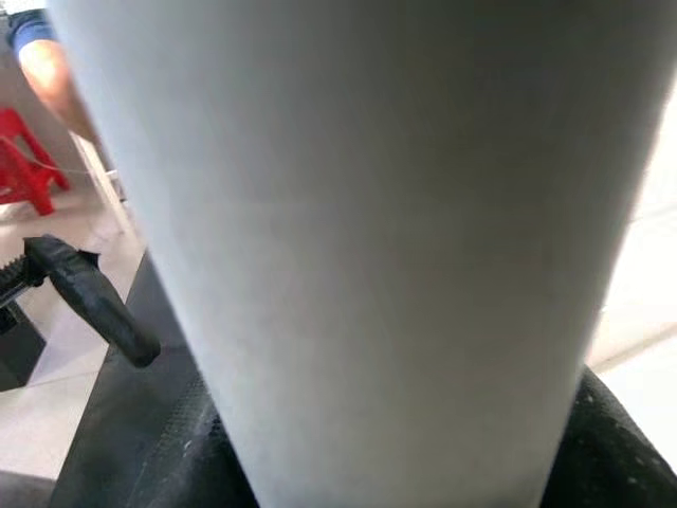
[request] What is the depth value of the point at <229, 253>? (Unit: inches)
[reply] 1.7
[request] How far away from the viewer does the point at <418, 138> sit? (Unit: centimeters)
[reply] 3.6
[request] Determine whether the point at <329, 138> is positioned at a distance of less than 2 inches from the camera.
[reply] Yes
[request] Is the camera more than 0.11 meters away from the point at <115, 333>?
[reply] Yes
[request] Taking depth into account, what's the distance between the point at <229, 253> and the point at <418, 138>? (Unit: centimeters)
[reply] 2.2
